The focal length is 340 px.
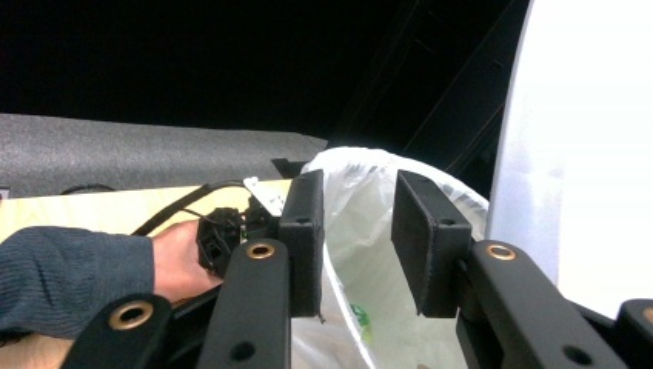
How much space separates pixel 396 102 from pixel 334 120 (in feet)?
1.027

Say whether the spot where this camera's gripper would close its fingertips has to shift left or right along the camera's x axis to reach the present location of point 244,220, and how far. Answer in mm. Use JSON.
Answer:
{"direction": "left", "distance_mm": 84}

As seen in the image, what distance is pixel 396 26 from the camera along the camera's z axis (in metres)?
1.334

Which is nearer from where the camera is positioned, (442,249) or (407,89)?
(442,249)

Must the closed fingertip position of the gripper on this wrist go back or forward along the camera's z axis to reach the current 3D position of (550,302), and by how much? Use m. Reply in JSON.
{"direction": "back", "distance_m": 0.056}

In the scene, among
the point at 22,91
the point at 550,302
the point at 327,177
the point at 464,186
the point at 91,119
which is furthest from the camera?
the point at 91,119

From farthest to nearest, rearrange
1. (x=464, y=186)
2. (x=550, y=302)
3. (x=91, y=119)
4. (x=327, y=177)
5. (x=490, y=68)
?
(x=490, y=68), (x=91, y=119), (x=464, y=186), (x=327, y=177), (x=550, y=302)

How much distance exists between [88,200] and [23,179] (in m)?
0.920

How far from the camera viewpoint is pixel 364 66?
147.4 cm

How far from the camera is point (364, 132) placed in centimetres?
165.5

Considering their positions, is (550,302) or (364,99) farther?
(364,99)

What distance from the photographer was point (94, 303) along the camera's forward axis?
0.266 meters

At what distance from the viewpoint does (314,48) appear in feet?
4.237

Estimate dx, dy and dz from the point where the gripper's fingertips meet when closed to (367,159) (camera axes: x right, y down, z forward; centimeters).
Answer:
(2.3, -2.5, 14.2)

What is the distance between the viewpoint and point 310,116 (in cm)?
157.4

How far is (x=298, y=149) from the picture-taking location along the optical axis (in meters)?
1.655

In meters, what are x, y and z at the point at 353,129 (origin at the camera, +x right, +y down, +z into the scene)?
(0.132, -0.260, 1.607)

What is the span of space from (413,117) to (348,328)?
1.471 metres

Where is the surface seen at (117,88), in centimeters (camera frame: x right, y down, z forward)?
(-68.5, -31.6, 109.5)

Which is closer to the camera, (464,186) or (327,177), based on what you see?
(327,177)

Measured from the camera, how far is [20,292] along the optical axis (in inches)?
9.11

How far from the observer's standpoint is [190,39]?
3.498 ft

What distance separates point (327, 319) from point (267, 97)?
133.7 centimetres

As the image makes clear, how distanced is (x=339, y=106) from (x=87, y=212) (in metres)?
1.340

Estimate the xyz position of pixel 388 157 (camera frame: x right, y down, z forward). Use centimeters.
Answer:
(5.0, -2.1, 26.6)

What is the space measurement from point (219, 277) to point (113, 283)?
3.54 inches

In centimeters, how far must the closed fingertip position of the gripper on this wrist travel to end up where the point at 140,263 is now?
25.6
